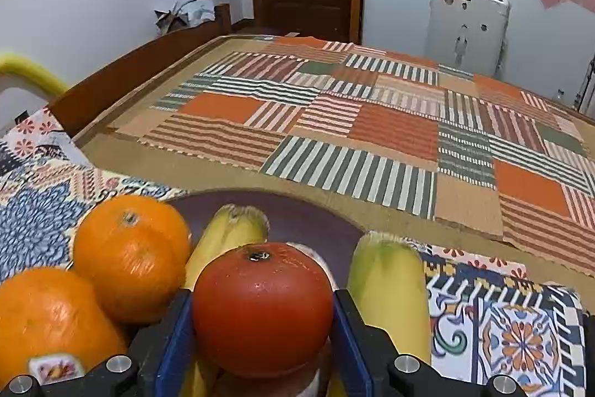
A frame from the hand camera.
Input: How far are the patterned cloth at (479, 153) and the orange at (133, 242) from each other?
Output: 27.5 inches
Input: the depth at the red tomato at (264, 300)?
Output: 3.9 inches
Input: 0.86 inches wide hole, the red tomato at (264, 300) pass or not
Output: no
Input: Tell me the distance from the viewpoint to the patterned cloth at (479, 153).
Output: 23.2 inches
